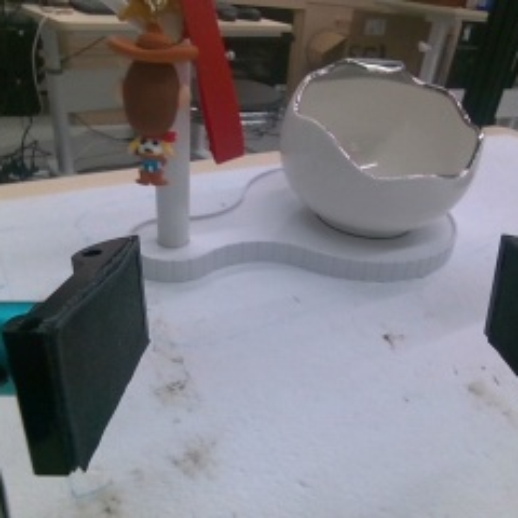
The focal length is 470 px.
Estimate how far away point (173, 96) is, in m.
0.218
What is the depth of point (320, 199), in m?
0.302
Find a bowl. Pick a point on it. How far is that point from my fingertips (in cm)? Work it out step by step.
Where the fingertips would meet: at (319, 285), depth: about 11.2 cm
Bowl: at (380, 152), depth: about 37.9 cm
Forward = object depth - fingertip depth = 37.9 - 11.2 = 26.7 cm
Right of the fingertips: about 7.6 cm
Down from the fingertips: about -9.2 cm
Total distance = sqrt(forward^2 + right^2 + down^2) = sqrt(26.7^2 + 7.6^2 + (-9.2)^2) = 29.2 cm
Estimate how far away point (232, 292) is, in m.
0.279
